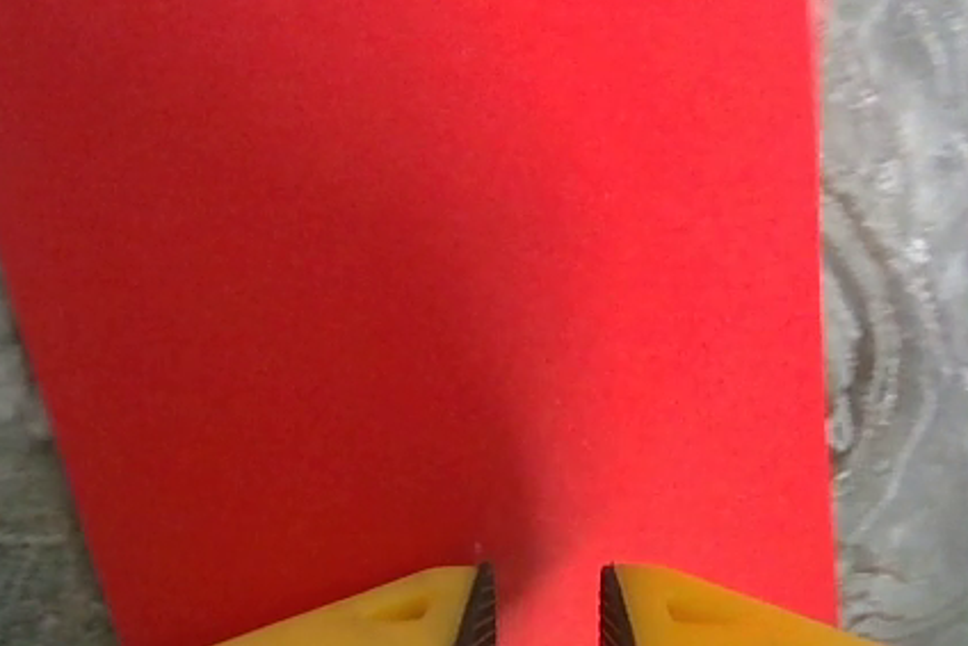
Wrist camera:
Question: Which ways, and how much each, should the gripper shift so its fingertips land on the paper seen at (386,208) in inches? Just the number. Positive means right and down and forward.
Answer: [-0.5, -1.7, +0.1]

